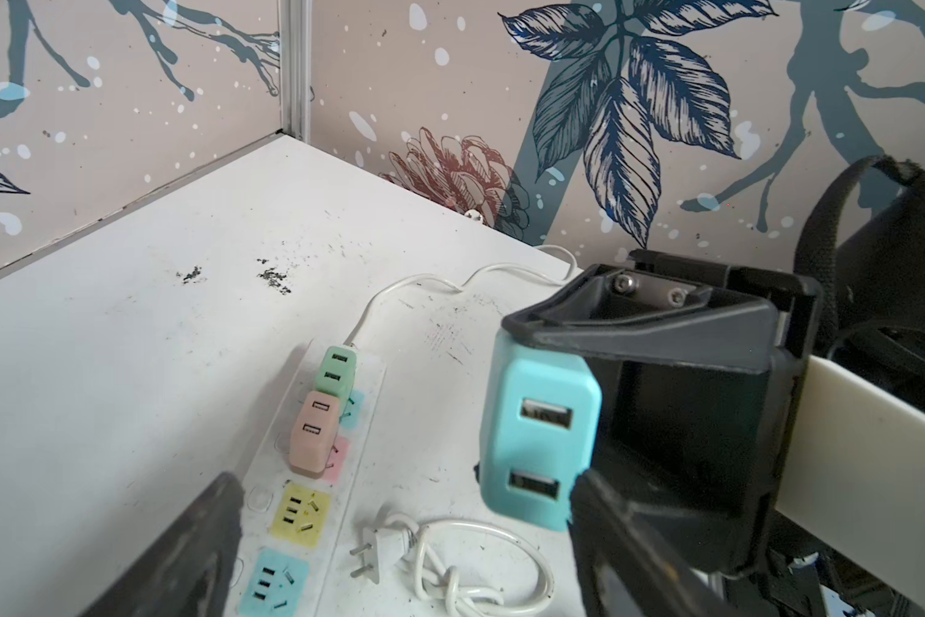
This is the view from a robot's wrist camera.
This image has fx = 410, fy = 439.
Does the free yellow socket near (299, 509) need moving right or left to be centred horizontally in the frame? right
Is the width of the free yellow socket near (299, 509) greater than 0.02 m? yep
How far should the pink plug near (313, 435) move left/right, up/down and forward/back, in the camera's frame, to reach where the free yellow socket near (299, 509) is? I need it in m. 0.012 m left, 0.053 m down, 0.007 m forward
